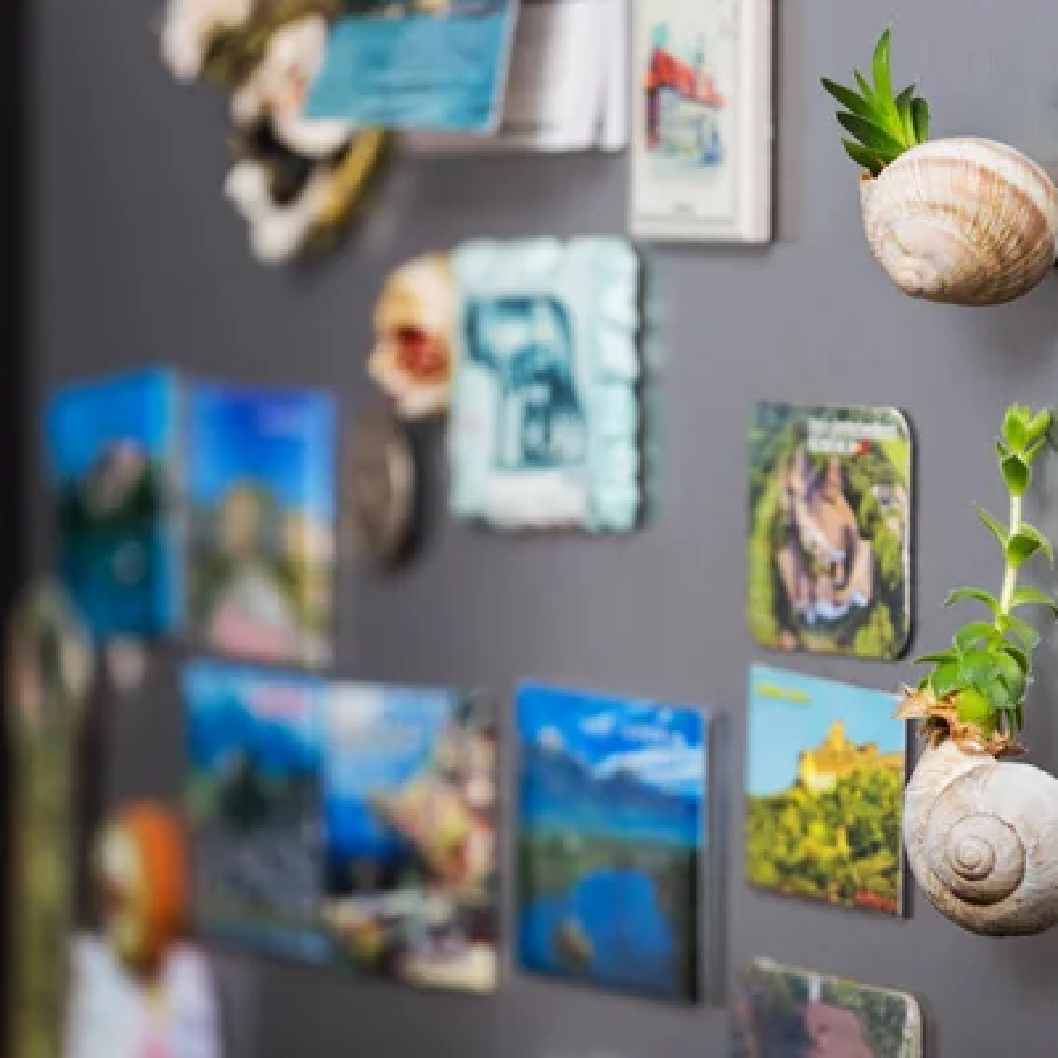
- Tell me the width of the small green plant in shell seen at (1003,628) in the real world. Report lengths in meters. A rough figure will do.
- 0.02 m
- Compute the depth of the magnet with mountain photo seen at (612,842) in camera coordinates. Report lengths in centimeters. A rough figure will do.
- 86 cm
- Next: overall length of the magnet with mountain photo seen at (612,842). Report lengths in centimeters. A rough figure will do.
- 7 cm
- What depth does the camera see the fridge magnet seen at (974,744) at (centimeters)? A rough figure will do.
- 75 cm
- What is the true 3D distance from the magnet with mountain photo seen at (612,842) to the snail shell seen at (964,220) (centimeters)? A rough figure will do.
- 19 cm
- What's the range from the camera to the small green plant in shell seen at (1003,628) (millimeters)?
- 751 mm
